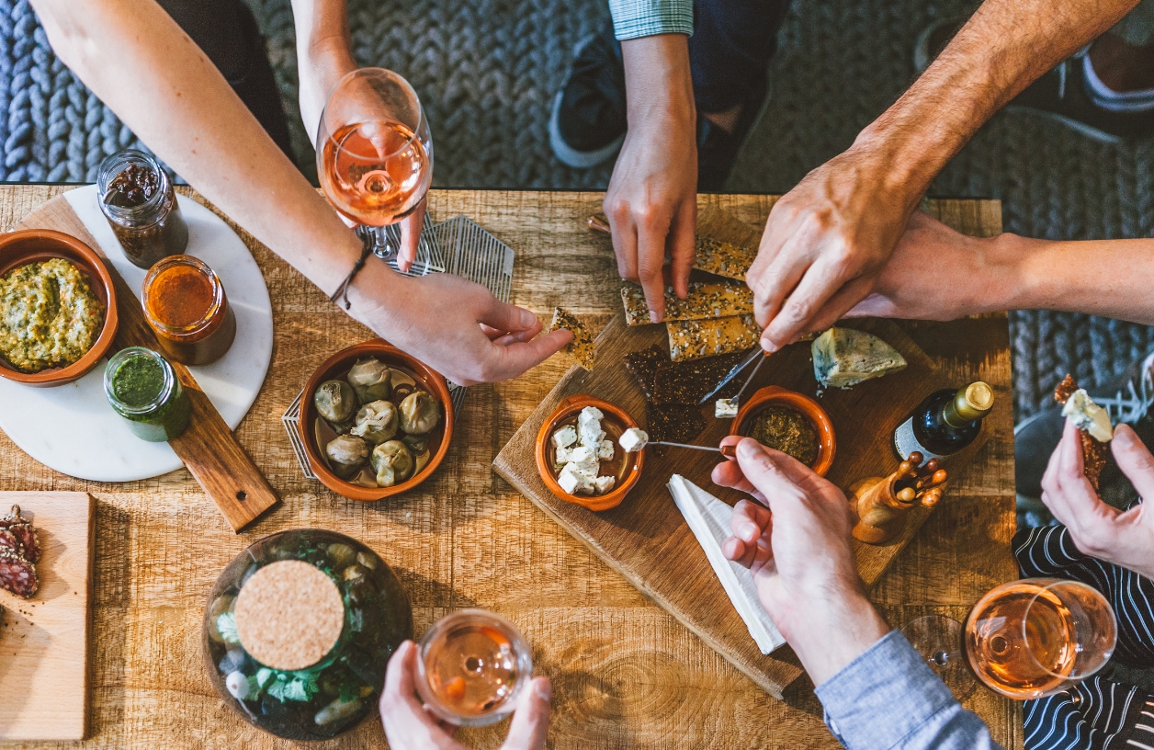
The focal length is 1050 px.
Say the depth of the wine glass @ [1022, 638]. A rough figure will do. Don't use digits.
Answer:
thirty-six inches
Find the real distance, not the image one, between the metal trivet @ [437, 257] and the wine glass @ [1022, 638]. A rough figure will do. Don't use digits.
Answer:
twenty-five inches
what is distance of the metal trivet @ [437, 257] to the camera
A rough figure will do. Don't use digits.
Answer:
thirty-nine inches
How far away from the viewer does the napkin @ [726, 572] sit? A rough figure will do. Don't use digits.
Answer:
thirty-seven inches
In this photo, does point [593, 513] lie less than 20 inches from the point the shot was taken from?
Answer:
nope
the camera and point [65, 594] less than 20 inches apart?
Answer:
nope
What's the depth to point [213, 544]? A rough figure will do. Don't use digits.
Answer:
thirty-seven inches
